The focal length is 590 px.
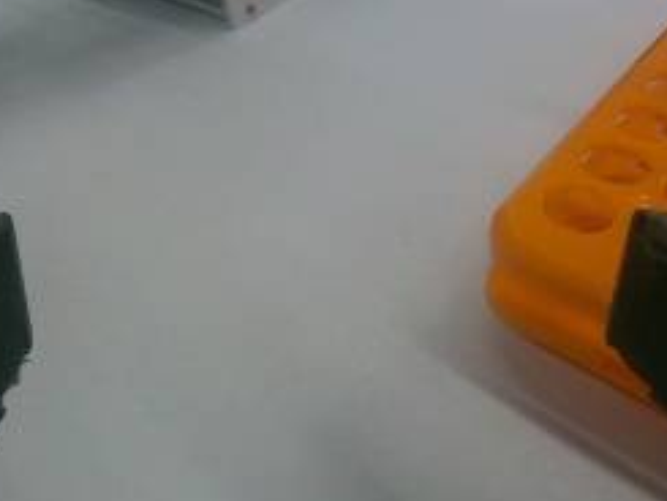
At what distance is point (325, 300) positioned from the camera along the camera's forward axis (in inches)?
8.25

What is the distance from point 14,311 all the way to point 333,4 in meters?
0.338

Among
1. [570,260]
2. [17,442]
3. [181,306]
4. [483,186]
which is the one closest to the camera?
[570,260]

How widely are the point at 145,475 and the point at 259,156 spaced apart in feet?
0.490

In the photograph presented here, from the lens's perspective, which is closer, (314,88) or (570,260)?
(570,260)

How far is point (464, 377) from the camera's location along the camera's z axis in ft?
0.609

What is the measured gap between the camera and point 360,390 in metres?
0.185

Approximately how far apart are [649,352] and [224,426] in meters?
0.128

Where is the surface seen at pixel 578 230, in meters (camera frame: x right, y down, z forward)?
(0.064, -0.006, 0.163)

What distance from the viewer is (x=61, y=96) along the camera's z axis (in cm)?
32.5

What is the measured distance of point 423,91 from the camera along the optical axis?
0.294 m

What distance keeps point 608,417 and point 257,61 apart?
0.250m

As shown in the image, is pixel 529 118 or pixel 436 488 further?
pixel 529 118

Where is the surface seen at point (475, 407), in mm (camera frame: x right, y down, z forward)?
(41, 46, 179)

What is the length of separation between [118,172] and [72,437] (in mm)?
134

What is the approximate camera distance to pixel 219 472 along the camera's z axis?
170mm

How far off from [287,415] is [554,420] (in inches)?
3.00

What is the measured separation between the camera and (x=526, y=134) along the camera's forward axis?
0.866 ft

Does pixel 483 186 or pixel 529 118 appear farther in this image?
pixel 529 118

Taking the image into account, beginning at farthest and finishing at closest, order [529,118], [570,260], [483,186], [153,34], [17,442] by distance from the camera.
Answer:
[153,34] → [529,118] → [483,186] → [17,442] → [570,260]

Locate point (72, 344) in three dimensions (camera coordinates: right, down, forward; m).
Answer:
(-0.094, 0.034, 0.204)

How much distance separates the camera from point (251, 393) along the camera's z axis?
0.187 meters

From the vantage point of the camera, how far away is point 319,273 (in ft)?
0.718
